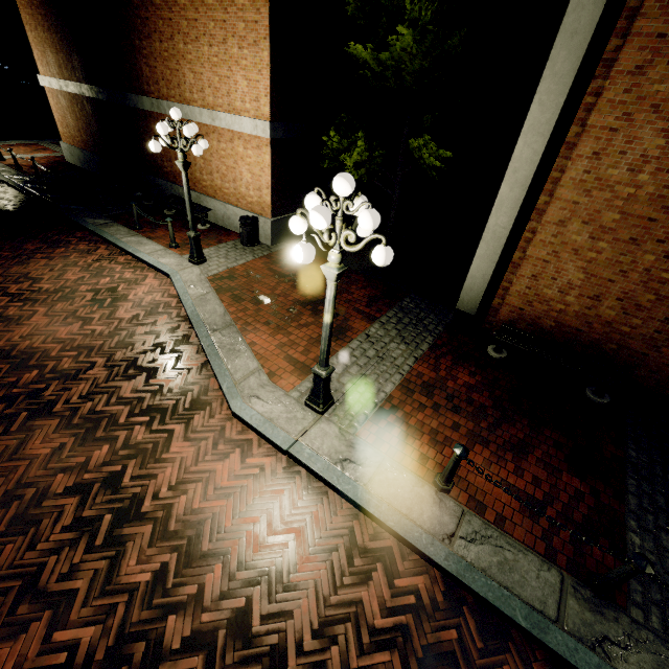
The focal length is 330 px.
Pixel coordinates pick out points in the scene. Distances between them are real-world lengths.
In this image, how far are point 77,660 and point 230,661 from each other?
4.67 ft

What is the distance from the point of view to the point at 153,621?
3443 mm

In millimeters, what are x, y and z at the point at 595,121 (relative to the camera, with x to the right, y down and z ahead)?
(4322, -3525, 5543)

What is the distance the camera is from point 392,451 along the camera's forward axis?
5238mm

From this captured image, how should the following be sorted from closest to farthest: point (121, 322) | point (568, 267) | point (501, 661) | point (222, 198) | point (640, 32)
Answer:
point (501, 661), point (640, 32), point (568, 267), point (121, 322), point (222, 198)

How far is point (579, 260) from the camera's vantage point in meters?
6.50

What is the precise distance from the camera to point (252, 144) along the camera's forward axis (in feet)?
32.3

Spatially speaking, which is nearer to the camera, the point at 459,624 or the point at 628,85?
the point at 459,624

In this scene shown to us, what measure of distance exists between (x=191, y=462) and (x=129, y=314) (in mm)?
4386

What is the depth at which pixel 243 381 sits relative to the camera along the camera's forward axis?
6.07 metres

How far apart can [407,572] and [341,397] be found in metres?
2.73

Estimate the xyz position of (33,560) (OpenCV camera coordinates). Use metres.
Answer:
(-3.37, 2.53, 3.75)

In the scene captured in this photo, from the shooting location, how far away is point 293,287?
29.7 feet

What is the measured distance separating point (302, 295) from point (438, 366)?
3887mm

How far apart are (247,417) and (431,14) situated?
8.64 meters

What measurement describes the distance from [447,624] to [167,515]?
353cm

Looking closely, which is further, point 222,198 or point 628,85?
point 222,198

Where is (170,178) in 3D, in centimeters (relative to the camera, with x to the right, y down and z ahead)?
(-628, -600, 1284)

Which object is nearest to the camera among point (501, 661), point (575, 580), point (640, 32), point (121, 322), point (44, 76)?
point (501, 661)

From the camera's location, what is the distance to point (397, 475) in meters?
4.89

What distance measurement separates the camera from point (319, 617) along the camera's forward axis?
142 inches

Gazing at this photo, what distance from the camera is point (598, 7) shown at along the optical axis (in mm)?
5461

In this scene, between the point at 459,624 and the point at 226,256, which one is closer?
the point at 459,624
